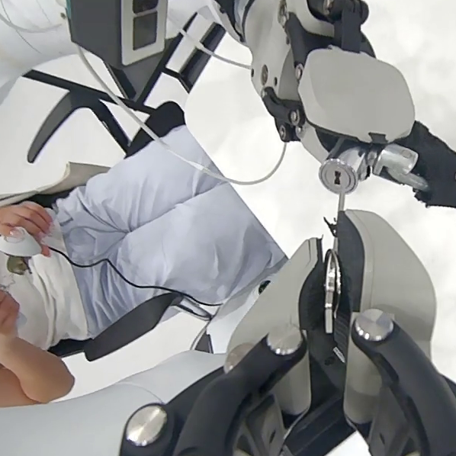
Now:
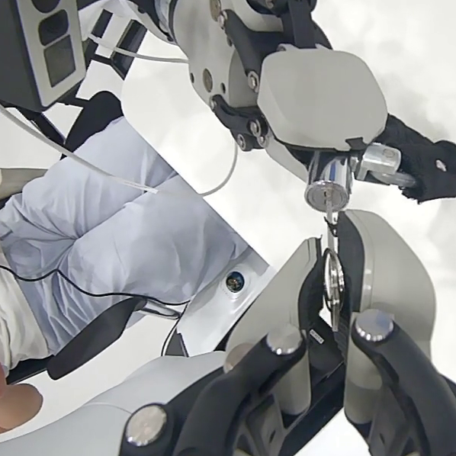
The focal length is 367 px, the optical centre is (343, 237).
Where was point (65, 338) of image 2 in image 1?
[105, 323]
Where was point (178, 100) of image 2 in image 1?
[238, 107]
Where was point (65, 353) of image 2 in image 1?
[102, 337]
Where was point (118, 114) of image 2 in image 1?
[180, 122]
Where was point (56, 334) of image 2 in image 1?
[97, 318]
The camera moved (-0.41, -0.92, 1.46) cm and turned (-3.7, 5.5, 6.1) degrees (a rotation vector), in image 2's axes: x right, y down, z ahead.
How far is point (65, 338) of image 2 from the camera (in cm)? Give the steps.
Match in image 1: (105, 323)
Lens distortion: too large to triangulate
Depth ≈ 69.8 cm
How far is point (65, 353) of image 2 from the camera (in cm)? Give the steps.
Match in image 1: (102, 337)
Lens distortion: too large to triangulate
Depth ≈ 66.0 cm
